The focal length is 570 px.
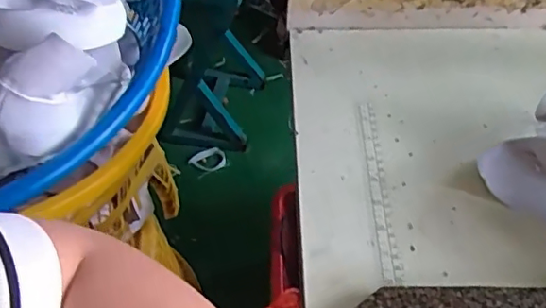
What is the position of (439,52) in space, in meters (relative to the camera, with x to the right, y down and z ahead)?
(0.181, -0.110, 0.621)

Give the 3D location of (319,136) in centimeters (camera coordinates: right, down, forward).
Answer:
(4.4, -1.7, 54.1)

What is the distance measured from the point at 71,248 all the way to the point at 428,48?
18.34 inches

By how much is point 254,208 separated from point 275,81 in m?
0.485

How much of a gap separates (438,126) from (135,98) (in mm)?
288

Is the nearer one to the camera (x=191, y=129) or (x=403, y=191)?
(x=403, y=191)

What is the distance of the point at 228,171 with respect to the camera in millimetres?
1444

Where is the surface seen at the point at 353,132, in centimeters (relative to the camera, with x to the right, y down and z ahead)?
(7.6, -2.0, 54.1)

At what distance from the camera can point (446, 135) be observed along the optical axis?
0.535 m

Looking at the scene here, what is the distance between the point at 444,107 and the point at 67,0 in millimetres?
361

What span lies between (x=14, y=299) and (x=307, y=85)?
40.6cm

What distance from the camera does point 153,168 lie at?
2.627ft

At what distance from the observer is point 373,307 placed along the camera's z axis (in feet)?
1.339

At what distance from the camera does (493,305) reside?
0.408 meters

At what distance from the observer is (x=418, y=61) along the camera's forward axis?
0.608 metres

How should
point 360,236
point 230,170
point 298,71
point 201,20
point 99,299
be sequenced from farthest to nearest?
point 230,170 → point 201,20 → point 298,71 → point 360,236 → point 99,299

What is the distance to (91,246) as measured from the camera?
0.281 meters

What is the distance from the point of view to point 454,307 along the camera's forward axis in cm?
40.7

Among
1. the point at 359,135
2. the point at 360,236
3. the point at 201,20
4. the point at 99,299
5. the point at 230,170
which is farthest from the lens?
the point at 230,170

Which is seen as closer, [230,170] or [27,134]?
[27,134]

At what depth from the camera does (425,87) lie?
58.0 cm

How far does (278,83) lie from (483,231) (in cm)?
123.0
